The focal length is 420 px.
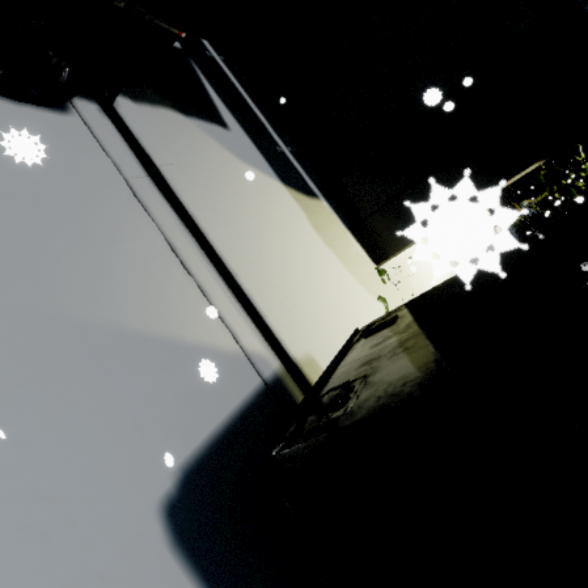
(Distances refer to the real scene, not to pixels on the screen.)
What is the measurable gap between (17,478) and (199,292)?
2.68m

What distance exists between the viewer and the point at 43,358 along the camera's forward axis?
3.27 metres

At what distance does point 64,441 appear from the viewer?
310cm

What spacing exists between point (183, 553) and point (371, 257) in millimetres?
6701

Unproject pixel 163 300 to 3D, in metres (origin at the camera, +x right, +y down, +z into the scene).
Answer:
(-1.44, 0.07, 4.50)

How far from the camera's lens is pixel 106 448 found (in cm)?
331

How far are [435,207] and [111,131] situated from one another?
5.86 m

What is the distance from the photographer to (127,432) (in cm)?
350

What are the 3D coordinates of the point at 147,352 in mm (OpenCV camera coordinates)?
(-1440, 576, 4028)

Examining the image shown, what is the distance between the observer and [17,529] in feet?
8.70

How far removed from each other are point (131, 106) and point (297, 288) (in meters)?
3.45

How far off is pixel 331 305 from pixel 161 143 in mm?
3500

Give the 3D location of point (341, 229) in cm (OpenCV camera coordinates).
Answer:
(94, -132, 861)

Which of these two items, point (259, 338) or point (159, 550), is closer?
point (159, 550)

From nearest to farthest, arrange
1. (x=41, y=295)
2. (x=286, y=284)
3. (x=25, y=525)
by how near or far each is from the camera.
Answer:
1. (x=25, y=525)
2. (x=41, y=295)
3. (x=286, y=284)

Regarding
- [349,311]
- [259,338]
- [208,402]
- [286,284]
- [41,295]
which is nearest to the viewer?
[41,295]

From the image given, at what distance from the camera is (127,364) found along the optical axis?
3.82 m

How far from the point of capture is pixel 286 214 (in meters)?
7.18

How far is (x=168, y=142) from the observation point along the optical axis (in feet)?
18.5

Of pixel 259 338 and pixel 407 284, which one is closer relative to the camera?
pixel 259 338

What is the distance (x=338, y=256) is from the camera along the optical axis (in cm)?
785

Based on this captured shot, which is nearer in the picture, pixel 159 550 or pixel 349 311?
pixel 159 550

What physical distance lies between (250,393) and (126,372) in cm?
153
